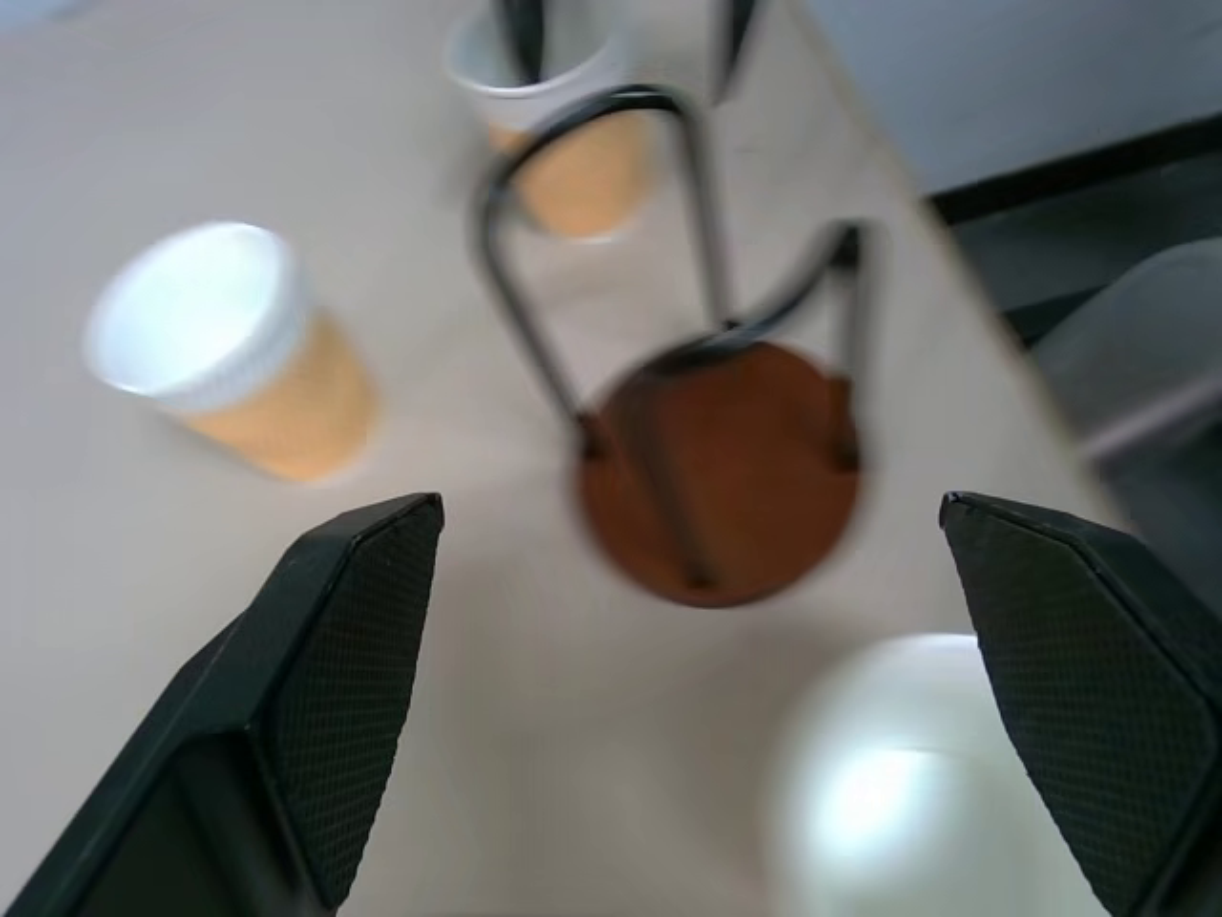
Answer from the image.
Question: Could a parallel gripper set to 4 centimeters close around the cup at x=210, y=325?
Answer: no

